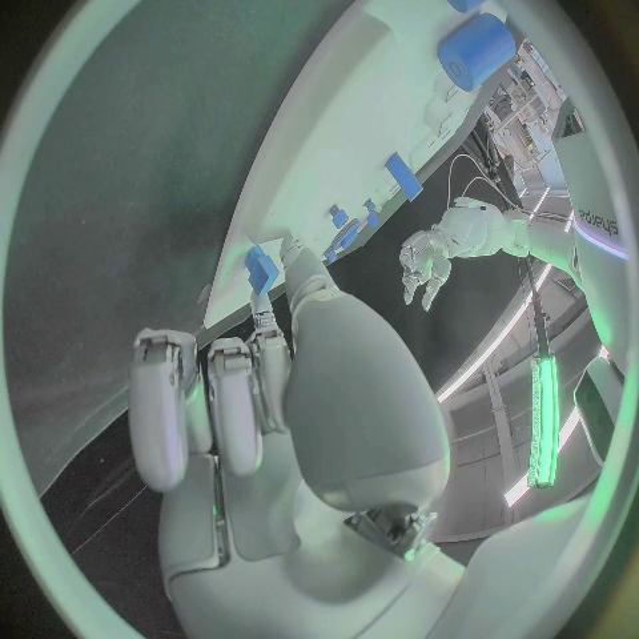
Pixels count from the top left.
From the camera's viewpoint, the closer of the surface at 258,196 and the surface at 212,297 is the surface at 258,196.
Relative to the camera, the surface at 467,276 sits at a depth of 98.8 cm.
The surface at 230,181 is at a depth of 7.1 cm.
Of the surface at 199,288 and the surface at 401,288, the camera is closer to the surface at 199,288.
